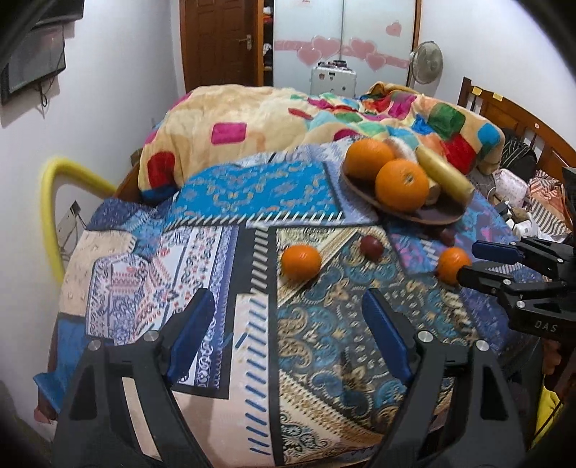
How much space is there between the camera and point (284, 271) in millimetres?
176

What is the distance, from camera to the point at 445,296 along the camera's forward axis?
0.531 feet

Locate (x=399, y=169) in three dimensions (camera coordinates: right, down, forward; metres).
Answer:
(0.118, -0.067, 0.209)

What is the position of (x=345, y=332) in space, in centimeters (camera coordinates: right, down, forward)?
(4.1, 7.4, 14.8)

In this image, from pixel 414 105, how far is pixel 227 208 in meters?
0.873

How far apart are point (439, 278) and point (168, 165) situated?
0.629m

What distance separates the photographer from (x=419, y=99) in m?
0.668

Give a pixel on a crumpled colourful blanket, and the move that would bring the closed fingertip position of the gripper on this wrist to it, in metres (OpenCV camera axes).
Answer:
(270, 122), offset (-0.047, -0.320, 0.397)

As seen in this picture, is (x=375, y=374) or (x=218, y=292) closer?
(x=375, y=374)

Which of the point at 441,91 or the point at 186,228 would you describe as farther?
the point at 441,91

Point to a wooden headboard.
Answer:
(511, 115)

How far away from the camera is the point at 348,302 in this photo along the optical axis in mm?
167

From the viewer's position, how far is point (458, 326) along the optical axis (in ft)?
0.452

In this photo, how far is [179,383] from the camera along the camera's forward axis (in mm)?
114

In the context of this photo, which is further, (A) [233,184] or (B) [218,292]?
(A) [233,184]

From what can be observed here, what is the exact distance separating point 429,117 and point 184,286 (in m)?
0.920

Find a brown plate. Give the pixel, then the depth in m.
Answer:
[437, 216], 0.235 m

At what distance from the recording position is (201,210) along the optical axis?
25.4 centimetres

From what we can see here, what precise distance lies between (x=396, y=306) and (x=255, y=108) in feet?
2.191

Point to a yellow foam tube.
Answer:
[50,216]

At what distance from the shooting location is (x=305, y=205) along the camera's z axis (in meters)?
0.260
